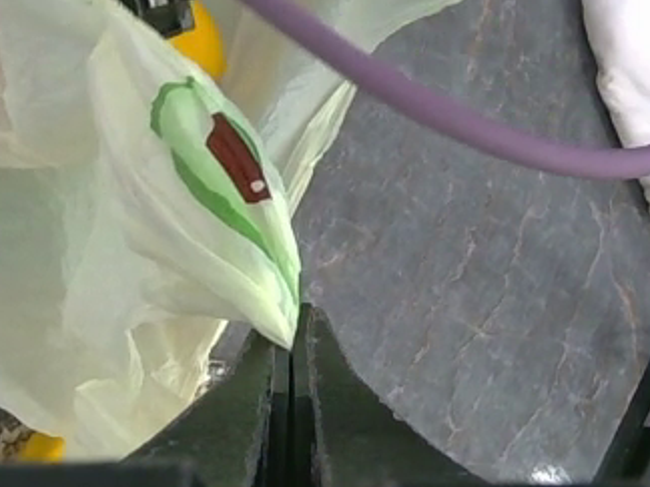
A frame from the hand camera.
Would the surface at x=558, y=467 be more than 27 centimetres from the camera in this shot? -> Yes.
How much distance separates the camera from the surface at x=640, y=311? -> ~63.6 centimetres.
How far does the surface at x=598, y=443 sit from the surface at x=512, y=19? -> ~33.6 centimetres.
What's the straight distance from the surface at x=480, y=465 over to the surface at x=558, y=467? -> ~7.2 centimetres.
